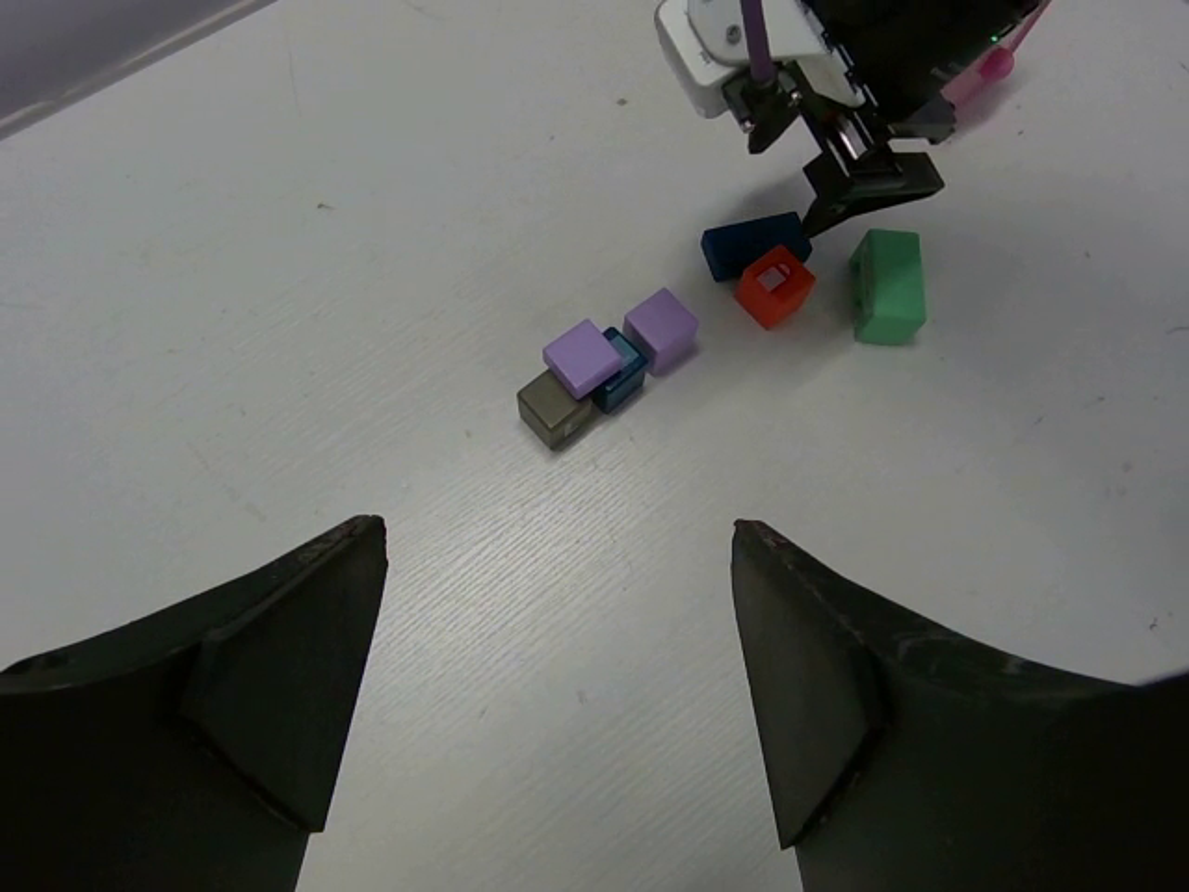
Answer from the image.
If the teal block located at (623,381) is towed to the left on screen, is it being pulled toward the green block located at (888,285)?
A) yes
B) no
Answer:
B) no
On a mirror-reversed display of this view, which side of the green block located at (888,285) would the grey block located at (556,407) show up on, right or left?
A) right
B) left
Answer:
A) right
